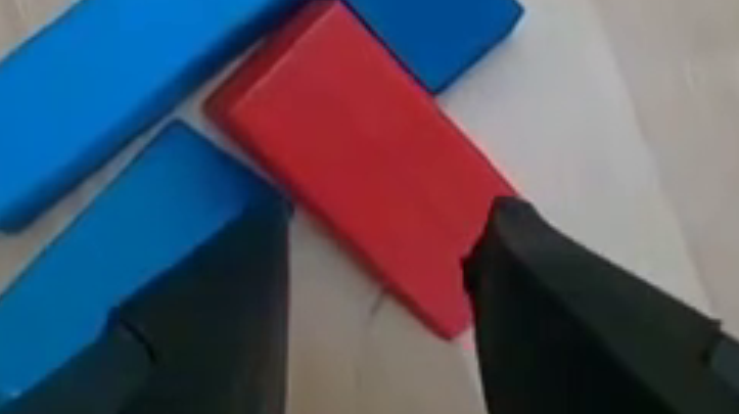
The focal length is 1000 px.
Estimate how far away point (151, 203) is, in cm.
17.9
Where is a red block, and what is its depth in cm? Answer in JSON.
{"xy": [323, 105], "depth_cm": 17.1}
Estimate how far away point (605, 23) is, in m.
0.20
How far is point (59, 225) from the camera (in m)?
0.19
